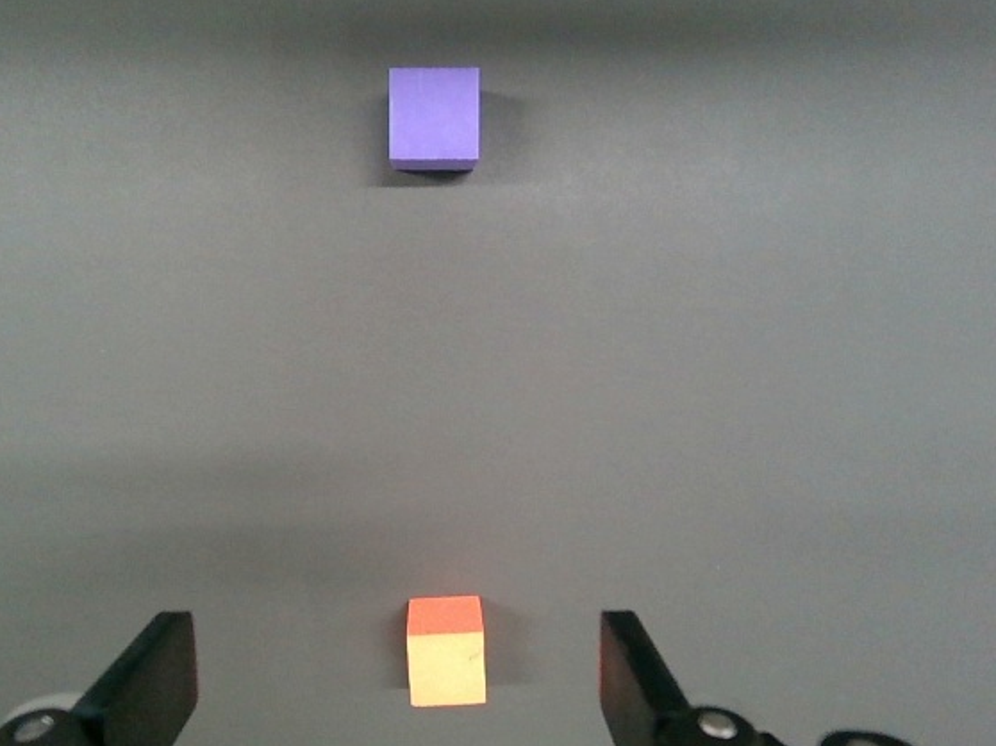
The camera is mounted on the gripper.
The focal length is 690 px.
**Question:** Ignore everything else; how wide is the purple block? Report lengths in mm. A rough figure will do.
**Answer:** 61

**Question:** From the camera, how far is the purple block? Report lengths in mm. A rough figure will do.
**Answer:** 469

